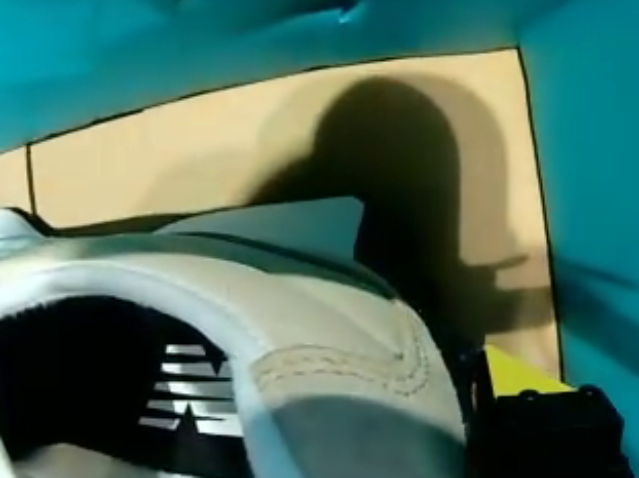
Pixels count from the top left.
**Question:** From the camera's point of view, is the surface at column 580, row 163 or the surface at column 257, row 97 farther away? Tell me briefly.
**Answer:** The surface at column 257, row 97 is further.

**Question:** How much more remote from the camera is the surface at column 586, row 216 than the surface at column 272, row 13? Tell me briefly.
**Answer:** 0.9 in behind.

**Question:** need distance the surface at column 580, row 163 to the surface at column 586, row 216
Tell me briefly.
**Answer:** Somewhere around 0.7 in.

**Question:** Give me the range from the camera to the surface at column 405, row 210. Tell me briefly.
**Answer:** 5.9 in from the camera.

**Question:** How much distance separates the camera from the surface at column 627, row 120? Tell me briefly.
**Answer:** That's 3.3 in.

**Question:** I want to know how far the surface at column 473, row 210 is from the camera. Tell me briefly.
**Answer:** Its depth is about 5.8 in.

